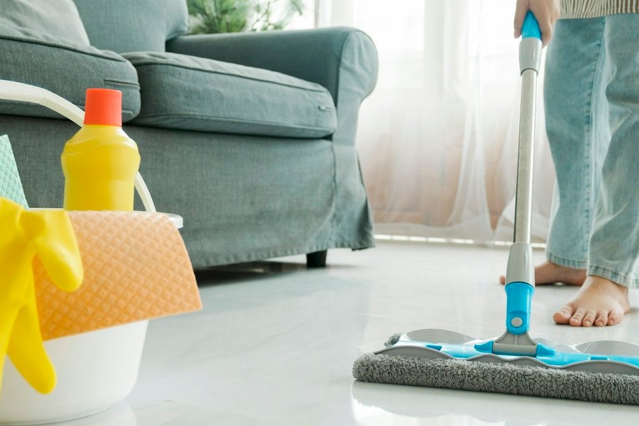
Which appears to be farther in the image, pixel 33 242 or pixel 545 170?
pixel 545 170

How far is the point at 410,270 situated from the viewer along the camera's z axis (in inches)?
83.6

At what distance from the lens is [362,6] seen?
3269 mm

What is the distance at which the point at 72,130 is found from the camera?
1483 mm

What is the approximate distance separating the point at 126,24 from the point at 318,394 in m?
1.68

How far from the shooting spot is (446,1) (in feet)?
9.90

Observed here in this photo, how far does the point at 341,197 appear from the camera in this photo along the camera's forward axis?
2.09 metres

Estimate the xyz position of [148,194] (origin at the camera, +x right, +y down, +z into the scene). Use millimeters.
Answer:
(-186, -21, 899)

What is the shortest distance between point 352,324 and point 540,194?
170 cm

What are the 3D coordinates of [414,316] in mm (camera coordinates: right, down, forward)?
(167, 180, 1417)

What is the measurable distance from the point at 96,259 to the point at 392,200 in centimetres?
250

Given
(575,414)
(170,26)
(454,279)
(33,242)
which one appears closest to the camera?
(33,242)

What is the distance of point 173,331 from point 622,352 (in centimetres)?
66

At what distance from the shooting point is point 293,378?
975 mm

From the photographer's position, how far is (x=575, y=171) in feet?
5.53

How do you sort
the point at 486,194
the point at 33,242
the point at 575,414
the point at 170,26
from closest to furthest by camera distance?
the point at 33,242 → the point at 575,414 → the point at 170,26 → the point at 486,194

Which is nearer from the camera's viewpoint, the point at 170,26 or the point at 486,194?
the point at 170,26

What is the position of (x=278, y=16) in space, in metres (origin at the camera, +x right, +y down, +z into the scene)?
(-0.17, -0.84, 3.44)

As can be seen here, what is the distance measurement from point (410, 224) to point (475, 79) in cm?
61

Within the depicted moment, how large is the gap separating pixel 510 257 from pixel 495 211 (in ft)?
6.66

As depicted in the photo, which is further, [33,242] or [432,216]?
[432,216]

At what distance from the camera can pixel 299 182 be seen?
196 centimetres

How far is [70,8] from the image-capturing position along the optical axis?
203 centimetres
